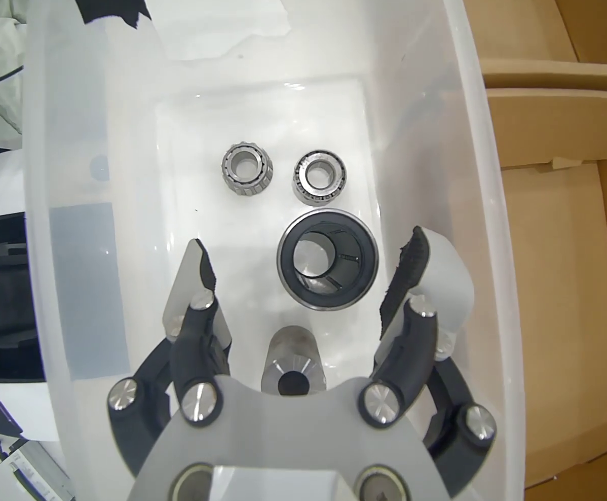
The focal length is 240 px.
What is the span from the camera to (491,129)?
9.2 centimetres

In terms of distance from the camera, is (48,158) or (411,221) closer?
(48,158)

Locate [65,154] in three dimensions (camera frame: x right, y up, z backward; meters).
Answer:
(-0.111, 0.044, -0.103)

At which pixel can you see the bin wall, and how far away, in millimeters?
[484, 190], 96 millimeters

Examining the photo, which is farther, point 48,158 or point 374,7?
point 374,7

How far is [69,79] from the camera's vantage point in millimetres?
106

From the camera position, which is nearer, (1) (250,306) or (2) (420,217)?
(2) (420,217)

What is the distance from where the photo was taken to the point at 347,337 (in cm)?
19.2

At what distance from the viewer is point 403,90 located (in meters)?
0.140

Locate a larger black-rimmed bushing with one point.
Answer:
(328, 259)

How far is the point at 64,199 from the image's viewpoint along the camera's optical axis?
10.1 centimetres

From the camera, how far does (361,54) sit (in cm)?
16.6

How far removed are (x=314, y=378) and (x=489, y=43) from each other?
0.298 m

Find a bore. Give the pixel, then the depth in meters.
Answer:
(293,361), 0.141 meters

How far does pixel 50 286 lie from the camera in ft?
0.294

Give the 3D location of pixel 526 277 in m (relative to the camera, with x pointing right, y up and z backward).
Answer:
(0.183, -0.022, -0.191)

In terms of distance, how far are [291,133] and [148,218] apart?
0.129m

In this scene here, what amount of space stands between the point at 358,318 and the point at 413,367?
0.413 ft

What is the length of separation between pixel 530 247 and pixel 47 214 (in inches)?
12.10

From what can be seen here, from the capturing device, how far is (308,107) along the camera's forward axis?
0.186m
